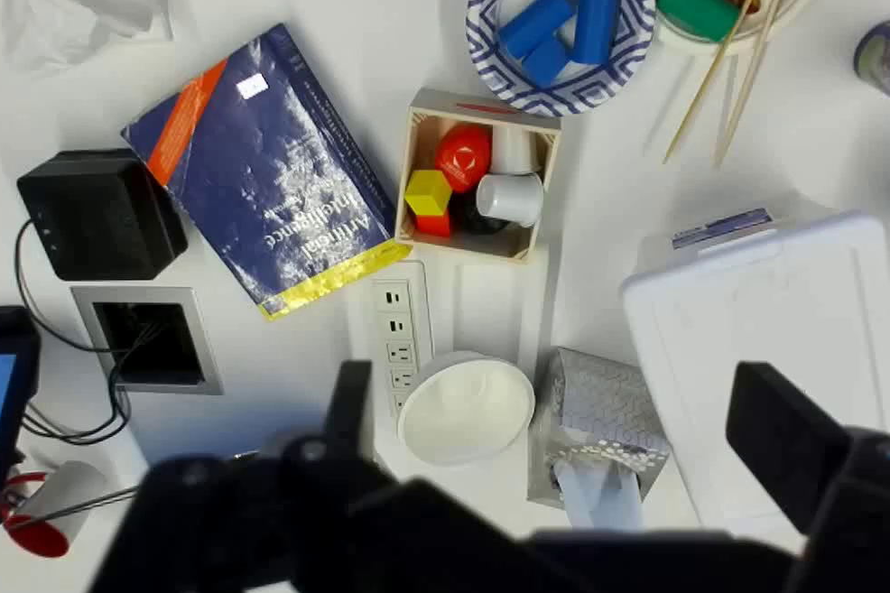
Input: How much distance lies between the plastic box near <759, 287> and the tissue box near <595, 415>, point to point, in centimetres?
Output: 22.4 cm.
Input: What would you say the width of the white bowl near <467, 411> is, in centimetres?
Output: 13.9 cm.
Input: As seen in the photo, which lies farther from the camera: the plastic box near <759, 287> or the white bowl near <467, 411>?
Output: The white bowl.
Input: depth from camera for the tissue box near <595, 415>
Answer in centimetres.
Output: 69.9 cm.
